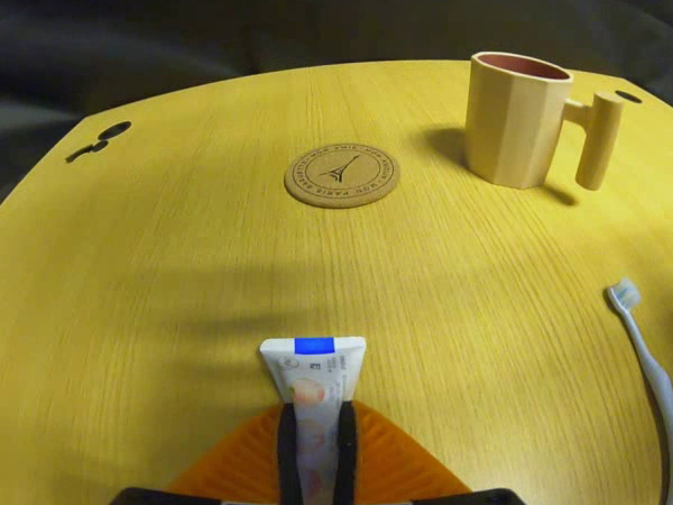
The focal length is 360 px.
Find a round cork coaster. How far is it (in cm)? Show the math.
Location: (340, 176)
Endpoints: (285, 176), (397, 176)
Size in pixels = 397 - 285 = 112 px
Physical size ~ 8.9 cm
Depth = focal length * physical size / size in pixels = 360 * 8.9 / 112 = 28.6 cm
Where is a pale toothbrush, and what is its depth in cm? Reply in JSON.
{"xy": [624, 294], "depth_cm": 16.0}
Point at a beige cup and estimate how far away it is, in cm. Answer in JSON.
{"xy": [519, 107], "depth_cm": 18.6}
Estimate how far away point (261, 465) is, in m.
0.093
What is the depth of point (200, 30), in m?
0.402
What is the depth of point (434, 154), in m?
0.288
